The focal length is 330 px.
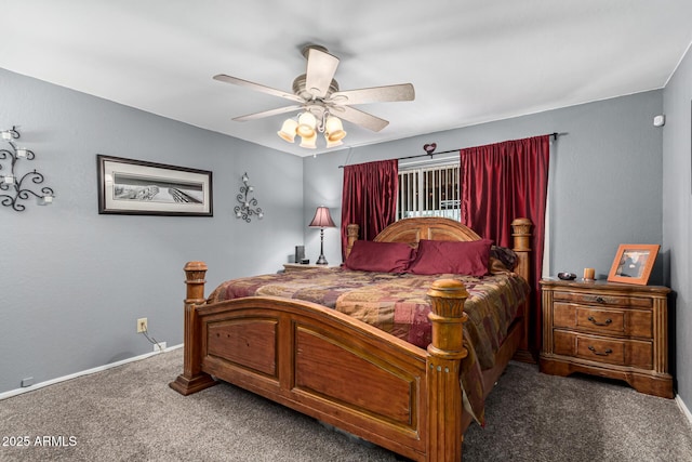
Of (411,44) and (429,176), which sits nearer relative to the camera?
(411,44)

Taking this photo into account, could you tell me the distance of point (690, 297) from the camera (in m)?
2.03

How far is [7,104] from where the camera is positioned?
7.82 feet

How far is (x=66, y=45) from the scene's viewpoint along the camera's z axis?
6.86 ft

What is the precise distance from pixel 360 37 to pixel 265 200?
8.98ft

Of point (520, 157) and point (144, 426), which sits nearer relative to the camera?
point (144, 426)

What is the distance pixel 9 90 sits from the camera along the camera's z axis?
7.85ft

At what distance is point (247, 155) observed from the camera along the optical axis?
4.14 metres

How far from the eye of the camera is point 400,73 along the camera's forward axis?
2.44 meters

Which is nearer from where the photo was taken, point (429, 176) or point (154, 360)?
point (154, 360)

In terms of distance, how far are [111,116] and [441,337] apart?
129 inches

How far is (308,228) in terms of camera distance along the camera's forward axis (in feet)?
16.1

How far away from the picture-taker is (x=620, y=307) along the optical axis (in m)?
2.43

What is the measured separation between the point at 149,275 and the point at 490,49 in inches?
134

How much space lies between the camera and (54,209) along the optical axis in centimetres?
261

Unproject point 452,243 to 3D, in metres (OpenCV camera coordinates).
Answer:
(1.02, 0.12, 3.17)

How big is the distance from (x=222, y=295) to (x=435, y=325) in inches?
62.0

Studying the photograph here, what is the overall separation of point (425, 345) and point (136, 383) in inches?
91.4

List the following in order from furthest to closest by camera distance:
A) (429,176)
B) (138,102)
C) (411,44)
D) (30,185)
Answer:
(429,176) > (138,102) > (30,185) > (411,44)

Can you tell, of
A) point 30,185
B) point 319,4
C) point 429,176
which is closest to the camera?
point 319,4

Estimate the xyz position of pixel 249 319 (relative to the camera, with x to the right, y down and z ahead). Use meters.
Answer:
(-0.62, 0.56, 2.11)

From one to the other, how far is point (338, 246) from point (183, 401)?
2720 millimetres

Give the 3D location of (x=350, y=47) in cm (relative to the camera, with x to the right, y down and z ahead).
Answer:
(3, -116, 209)
